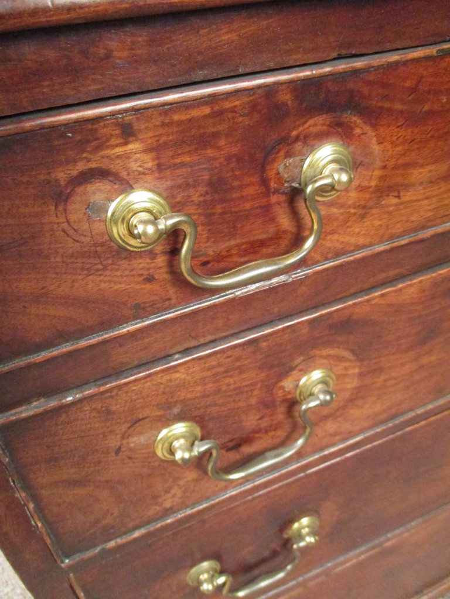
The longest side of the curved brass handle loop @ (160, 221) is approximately 110 mm.
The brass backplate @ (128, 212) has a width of 28 mm.
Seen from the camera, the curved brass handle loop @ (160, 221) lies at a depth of 328 mm.
